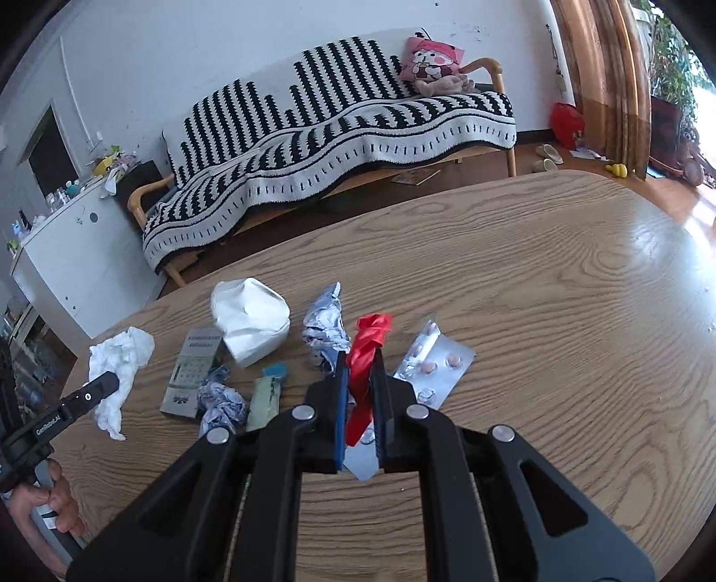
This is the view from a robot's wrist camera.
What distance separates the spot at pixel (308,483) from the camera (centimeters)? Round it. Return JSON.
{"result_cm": 14}

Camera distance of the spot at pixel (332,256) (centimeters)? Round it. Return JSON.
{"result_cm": 30}

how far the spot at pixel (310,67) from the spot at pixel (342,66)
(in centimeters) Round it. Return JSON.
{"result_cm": 16}

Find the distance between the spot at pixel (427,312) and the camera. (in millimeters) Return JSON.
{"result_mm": 211}

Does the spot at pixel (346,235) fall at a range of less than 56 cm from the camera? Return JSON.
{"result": true}

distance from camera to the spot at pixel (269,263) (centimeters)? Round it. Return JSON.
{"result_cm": 34}

